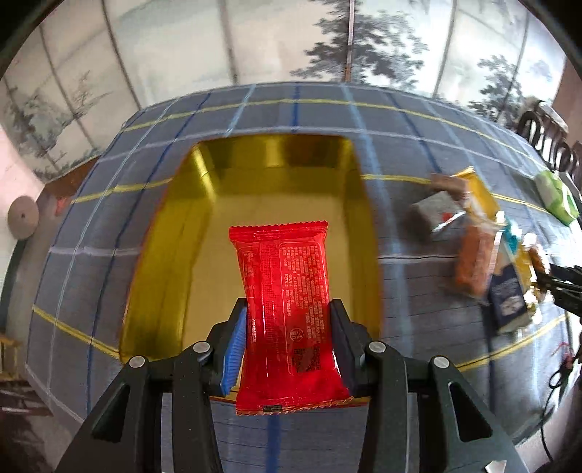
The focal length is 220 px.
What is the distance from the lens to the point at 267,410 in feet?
0.28

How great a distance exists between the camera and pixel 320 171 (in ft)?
0.81

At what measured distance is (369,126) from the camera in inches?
11.90

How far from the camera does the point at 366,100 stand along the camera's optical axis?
356mm

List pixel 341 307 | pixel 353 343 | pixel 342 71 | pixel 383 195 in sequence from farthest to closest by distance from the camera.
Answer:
pixel 342 71, pixel 383 195, pixel 341 307, pixel 353 343

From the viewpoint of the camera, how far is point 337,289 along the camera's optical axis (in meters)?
0.18

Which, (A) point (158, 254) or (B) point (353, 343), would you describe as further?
(A) point (158, 254)

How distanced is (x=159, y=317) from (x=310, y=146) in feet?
0.73

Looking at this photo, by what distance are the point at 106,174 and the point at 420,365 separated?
481 mm

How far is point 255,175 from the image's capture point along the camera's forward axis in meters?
0.25

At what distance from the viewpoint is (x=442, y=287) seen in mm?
172

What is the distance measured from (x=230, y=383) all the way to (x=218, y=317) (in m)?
0.11

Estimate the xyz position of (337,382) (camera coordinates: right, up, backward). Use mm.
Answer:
(24, -67, -96)

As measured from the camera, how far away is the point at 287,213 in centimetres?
22.0

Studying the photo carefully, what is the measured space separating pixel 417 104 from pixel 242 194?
449 mm

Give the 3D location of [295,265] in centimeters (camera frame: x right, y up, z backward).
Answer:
(0.3, -0.9, -12.0)

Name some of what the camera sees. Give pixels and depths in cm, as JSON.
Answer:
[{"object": "open gold-lined box", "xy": [174, 233], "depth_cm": 19.3}, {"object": "red snack packet", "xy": [285, 291], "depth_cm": 11.3}]

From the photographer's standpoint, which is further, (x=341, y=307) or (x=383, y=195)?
(x=383, y=195)
